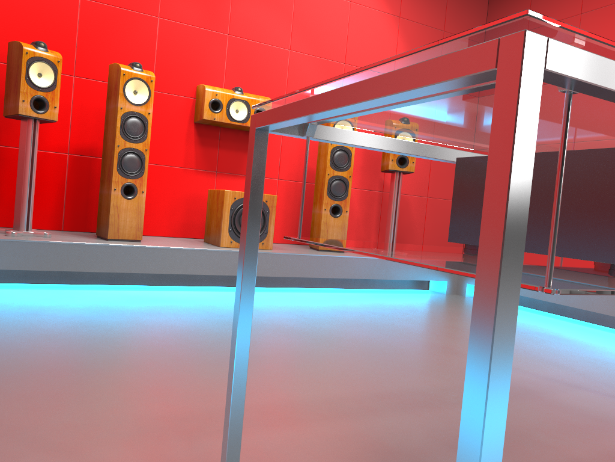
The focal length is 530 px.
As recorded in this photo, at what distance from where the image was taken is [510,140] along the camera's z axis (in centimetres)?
40

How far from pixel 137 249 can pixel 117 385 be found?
1547 mm

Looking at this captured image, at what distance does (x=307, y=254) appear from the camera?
11.2 ft

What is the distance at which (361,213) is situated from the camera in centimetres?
454

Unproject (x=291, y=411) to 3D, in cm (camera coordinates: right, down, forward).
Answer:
(-4, 47, 140)

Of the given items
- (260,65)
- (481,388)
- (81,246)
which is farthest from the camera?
(260,65)

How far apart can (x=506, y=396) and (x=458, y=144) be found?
2.39 ft

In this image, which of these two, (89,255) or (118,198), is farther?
(118,198)

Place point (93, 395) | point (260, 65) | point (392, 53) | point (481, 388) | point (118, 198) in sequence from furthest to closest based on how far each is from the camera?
point (392, 53)
point (260, 65)
point (118, 198)
point (93, 395)
point (481, 388)

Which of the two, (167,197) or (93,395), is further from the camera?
(167,197)

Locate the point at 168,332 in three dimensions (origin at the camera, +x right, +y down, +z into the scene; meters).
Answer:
(-0.55, 0.40, 2.10)

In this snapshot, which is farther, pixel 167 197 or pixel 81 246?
pixel 167 197

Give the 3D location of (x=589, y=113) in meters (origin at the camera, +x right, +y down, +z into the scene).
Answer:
(0.36, -0.15, 0.69)

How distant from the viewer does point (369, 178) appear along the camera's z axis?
4.55 meters

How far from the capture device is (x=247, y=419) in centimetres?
132

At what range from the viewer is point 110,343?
1876mm

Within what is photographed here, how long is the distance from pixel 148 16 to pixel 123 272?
5.98ft

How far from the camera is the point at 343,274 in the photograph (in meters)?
3.56

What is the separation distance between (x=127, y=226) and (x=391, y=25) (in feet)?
9.31

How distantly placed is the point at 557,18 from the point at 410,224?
2.05m

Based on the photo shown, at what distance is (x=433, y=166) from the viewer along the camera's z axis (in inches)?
191

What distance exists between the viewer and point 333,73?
4307 mm

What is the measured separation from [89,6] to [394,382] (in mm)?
3091
